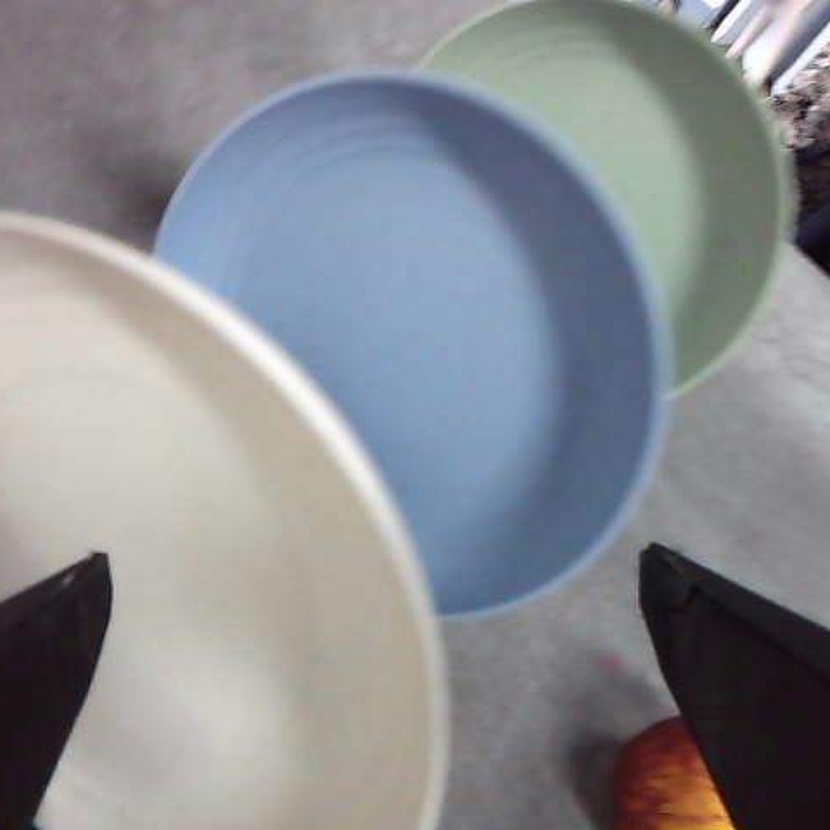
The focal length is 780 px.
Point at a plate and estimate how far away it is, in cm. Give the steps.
Pixel: (436, 260)
Edges: (278, 96), (617, 524)
Apparent span = sqrt((617 - 278)**2 + (524 - 96)**2) = 546 px
Physical span ~ 18.5 cm
Depth = focal length * physical span / apparent span = 780 * 18.5 / 546 = 26.4 cm
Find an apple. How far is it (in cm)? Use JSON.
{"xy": [666, 791], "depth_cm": 30.6}
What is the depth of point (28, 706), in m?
0.10
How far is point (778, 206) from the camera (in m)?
0.34
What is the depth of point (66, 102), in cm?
44.1
